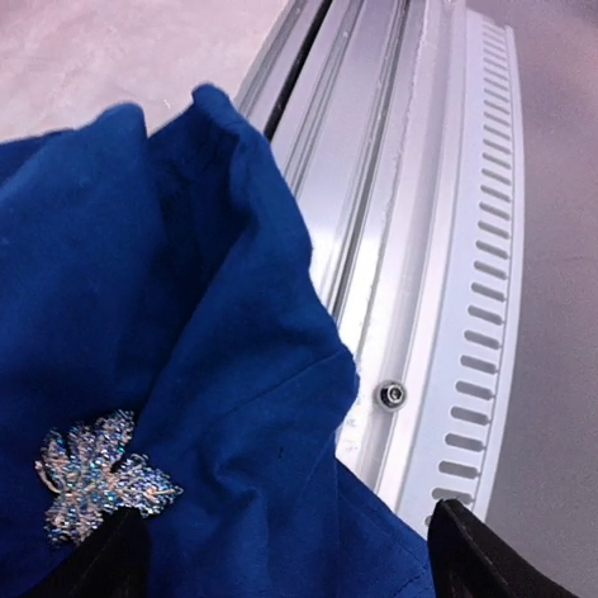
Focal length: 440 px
Moving forward 0.8 in along where it's aimed, does the hand stay short of the sparkling silver leaf-shaped brooch at (103,479)?
No.

Determine how far the end effector tips are from the crumpled royal-blue cloth T-shirt at (27,292). Measure in inches.
3

How far forward must the end effector still travel before its fingertips draw even with the slotted aluminium rail at (432,254) (inches)?
4

What left/right and up/down correction puts the sparkling silver leaf-shaped brooch at (103,479) dead ahead of the jaws (inches)? Positive means right and up.
-2, 0

Test item: indicate whether the slotted aluminium rail at (432,254) is located left or right of the gripper.
right

